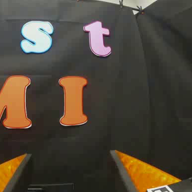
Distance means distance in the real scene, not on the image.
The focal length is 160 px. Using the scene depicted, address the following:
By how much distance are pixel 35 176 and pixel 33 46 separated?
895 mm

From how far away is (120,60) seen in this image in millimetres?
1078

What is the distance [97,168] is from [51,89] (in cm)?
65.0

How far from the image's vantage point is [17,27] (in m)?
0.822

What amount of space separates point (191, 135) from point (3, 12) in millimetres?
1523

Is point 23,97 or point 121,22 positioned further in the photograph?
point 121,22

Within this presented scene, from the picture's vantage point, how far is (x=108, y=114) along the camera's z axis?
1.000 metres

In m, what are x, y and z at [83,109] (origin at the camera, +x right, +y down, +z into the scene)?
(-0.071, 0.094, 0.936)

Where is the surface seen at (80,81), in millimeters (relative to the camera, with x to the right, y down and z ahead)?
(-90, -101, 944)

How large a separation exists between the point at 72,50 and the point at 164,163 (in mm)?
1072

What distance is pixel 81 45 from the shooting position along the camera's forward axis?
971 millimetres

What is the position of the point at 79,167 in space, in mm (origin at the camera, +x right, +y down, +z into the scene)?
(-87, 515, 898)

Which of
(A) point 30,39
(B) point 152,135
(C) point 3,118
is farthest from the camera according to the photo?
(B) point 152,135

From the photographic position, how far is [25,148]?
0.779m

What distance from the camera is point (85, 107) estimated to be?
0.941m

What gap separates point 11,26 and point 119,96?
86.8cm

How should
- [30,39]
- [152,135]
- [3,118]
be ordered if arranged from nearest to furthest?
[3,118] → [30,39] → [152,135]

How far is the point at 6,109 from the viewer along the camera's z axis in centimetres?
75.5

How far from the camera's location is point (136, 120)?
42.71 inches

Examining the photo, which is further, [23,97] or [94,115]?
[94,115]

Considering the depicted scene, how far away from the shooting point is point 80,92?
0.938 m

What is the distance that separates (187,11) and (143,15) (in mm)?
440

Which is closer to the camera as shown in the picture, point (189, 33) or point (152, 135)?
point (189, 33)
